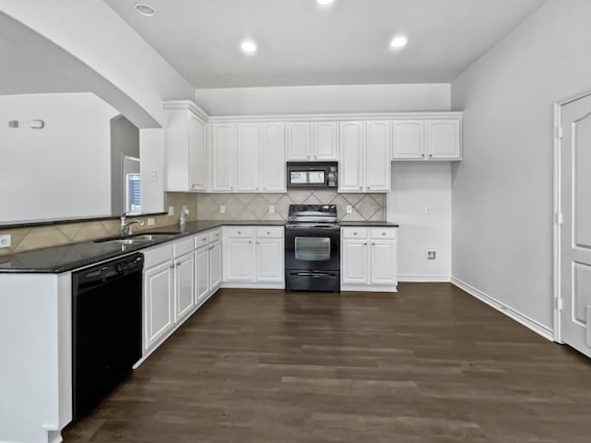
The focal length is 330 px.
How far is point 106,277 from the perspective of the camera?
6.30ft

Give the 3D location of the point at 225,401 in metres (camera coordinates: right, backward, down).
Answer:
(-0.42, -1.98, 1.09)

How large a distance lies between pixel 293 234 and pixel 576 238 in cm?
292

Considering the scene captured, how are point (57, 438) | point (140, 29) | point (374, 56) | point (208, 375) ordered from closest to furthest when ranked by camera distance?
1. point (57, 438)
2. point (208, 375)
3. point (140, 29)
4. point (374, 56)

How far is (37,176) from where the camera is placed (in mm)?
5151

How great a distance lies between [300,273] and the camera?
4.52 m

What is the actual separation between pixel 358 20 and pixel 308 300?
308 centimetres

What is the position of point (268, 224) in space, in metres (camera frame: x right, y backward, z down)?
(-0.38, -4.61, 0.05)

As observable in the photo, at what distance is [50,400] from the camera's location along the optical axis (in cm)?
157

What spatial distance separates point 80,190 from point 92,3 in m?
3.06

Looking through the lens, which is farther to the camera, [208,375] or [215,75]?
[215,75]

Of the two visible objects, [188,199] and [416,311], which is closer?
[416,311]

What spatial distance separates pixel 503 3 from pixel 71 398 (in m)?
4.33

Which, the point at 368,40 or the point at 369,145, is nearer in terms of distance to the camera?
the point at 368,40

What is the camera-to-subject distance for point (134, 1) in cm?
294

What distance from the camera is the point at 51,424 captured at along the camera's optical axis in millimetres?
1577

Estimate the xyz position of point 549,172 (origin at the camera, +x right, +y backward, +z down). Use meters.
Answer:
(2.23, -2.95, -0.43)

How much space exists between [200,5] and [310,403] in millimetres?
3309

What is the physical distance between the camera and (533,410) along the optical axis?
6.27 ft

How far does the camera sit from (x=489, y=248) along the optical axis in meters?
3.94

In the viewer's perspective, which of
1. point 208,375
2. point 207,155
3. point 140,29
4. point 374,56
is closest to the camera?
point 208,375

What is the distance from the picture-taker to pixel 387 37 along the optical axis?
11.7ft

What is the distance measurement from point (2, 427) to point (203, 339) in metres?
1.45
